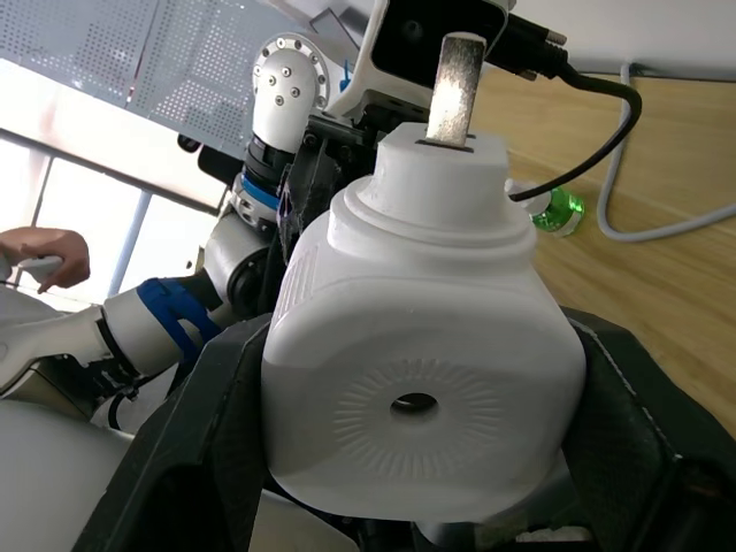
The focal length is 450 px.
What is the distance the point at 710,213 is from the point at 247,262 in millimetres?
326

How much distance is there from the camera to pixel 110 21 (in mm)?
1015

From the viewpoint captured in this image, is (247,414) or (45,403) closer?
(247,414)

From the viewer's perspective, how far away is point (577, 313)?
89 millimetres

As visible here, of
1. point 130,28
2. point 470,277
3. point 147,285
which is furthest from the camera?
point 130,28

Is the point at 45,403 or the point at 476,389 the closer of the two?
the point at 476,389

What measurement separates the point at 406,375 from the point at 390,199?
2.9 cm

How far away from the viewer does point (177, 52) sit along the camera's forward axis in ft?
3.538

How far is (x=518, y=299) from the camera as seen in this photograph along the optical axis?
2.76 inches

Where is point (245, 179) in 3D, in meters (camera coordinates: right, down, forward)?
(-0.085, -0.068, 0.313)

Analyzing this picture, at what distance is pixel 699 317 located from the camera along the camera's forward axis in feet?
0.973

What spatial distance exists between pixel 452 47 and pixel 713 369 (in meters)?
0.307

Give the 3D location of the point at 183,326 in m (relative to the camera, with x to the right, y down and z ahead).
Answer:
(-0.130, 0.034, 0.318)

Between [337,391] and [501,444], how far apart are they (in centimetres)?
3.3

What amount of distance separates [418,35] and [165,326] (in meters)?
0.248

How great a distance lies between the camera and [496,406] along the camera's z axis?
0.079m

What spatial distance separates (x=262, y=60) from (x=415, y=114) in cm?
13.8

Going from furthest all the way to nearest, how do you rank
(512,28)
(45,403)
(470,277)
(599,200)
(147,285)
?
(599,200) → (147,285) → (45,403) → (512,28) → (470,277)

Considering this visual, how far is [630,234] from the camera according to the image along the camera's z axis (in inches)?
14.16

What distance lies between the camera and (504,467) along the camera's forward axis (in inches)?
3.41

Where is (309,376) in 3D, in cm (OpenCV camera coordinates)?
(-0.9, 1.6, 7.3)

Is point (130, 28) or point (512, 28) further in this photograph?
point (130, 28)

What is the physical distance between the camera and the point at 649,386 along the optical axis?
6.5 centimetres
